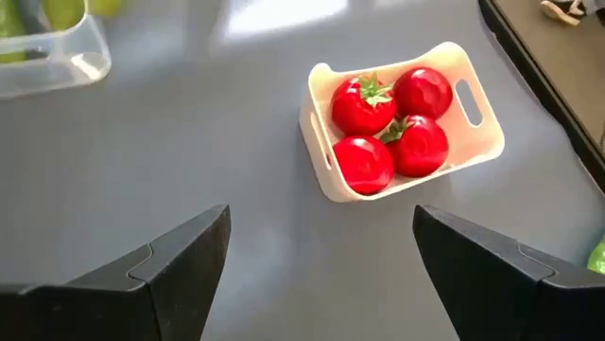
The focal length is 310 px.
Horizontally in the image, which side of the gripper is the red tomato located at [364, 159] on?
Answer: right
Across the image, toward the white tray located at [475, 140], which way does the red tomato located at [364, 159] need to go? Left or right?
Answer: right
